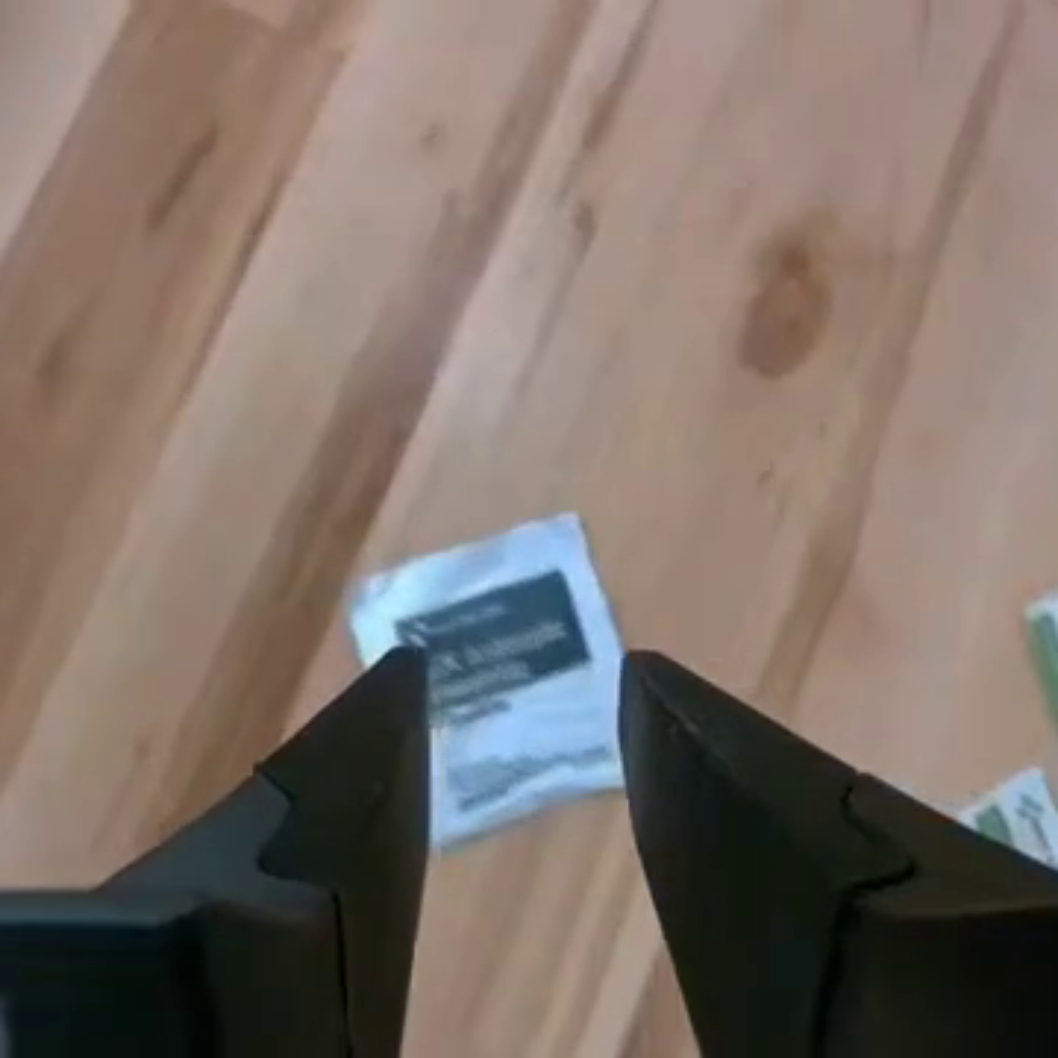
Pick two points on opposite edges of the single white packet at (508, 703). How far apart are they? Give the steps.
Actual span ≈ 5.6 cm
Edges: (455, 547), (544, 805)
Apparent span = √((544 − 455)² + (805 − 547)²) = 273 px
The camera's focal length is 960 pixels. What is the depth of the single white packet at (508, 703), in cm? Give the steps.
Distance from the camera = focal length × actual span ÷ apparent span = 960 × 5.6 ÷ 273 = 19.7 cm
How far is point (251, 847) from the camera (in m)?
0.062
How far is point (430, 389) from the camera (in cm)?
19.7
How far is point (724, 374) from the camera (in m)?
0.209
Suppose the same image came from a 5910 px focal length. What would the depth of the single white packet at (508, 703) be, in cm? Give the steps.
Distance from the camera = focal length × actual span ÷ apparent span = 5910 × 5.6 ÷ 273 = 121.2 cm
